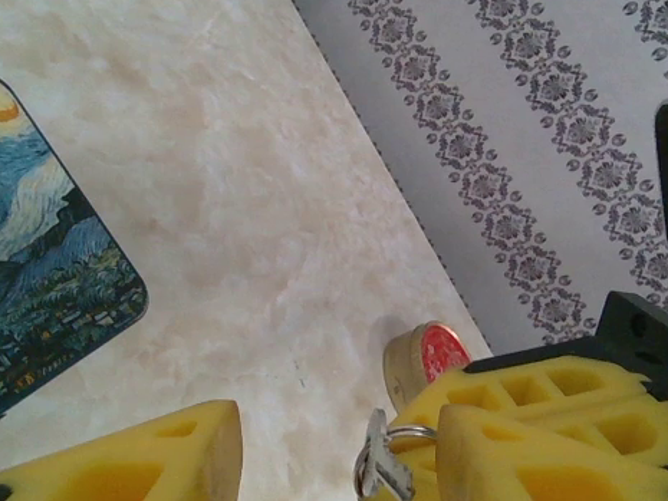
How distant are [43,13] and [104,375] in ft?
0.84

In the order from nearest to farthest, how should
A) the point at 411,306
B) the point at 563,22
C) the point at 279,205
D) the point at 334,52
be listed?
the point at 279,205
the point at 411,306
the point at 563,22
the point at 334,52

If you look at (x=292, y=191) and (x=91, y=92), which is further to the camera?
(x=292, y=191)

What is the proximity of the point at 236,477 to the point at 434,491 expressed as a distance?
39 mm

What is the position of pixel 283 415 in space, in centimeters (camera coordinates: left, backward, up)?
(3.4, -38.6, -11.1)

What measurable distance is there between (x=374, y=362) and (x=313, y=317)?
7.4cm

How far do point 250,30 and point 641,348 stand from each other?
540mm

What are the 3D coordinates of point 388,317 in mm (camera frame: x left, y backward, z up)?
(-52, -542, -64)

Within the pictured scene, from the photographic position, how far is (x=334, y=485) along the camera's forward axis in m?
0.39

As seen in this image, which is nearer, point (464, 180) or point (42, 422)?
point (42, 422)

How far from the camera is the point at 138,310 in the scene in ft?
0.81

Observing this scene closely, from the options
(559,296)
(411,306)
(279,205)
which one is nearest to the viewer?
(279,205)

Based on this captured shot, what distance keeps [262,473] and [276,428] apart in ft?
0.11

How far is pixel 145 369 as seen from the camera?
32.2cm

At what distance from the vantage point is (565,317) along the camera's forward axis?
70.3cm

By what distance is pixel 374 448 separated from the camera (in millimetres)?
119

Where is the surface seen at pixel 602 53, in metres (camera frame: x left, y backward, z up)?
(-0.302, -0.620, 0.221)

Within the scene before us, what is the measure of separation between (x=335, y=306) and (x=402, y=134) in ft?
1.15

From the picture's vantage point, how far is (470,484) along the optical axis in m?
0.08

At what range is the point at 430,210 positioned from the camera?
759mm

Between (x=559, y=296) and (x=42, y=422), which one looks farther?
(x=559, y=296)

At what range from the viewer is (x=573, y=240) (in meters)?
0.68

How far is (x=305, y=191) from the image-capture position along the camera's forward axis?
1.747ft
